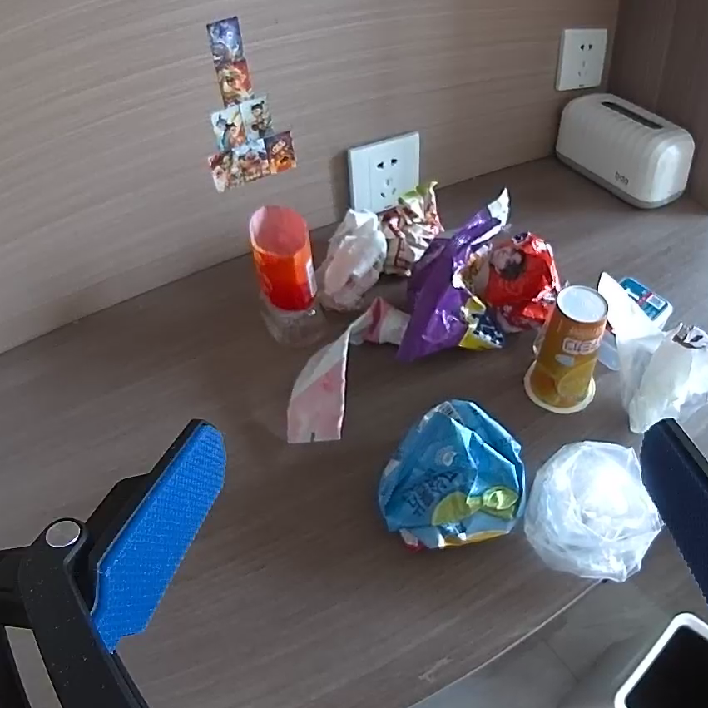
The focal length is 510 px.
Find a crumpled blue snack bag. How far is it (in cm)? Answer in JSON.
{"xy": [453, 476], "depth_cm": 26.7}
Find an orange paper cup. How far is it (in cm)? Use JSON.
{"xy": [565, 349], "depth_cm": 33.9}
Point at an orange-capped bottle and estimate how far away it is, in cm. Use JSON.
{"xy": [284, 264], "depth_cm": 35.7}
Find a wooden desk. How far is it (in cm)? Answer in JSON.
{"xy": [76, 446], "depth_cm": 32.7}
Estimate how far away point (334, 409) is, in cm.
33.9
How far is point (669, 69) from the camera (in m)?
0.57
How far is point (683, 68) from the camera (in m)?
0.55
